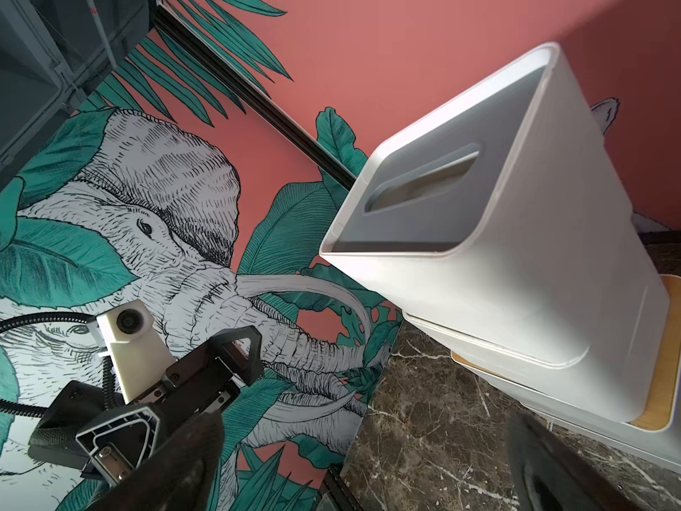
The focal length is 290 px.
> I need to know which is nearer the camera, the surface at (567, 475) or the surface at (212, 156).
The surface at (567, 475)
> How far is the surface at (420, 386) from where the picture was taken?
About 73.7 centimeters
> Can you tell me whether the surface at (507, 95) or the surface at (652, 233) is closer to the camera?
The surface at (507, 95)
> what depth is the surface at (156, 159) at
About 68.4 centimeters
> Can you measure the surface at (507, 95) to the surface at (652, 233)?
About 60.2 centimeters
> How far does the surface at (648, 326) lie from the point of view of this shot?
About 20.1 centimeters
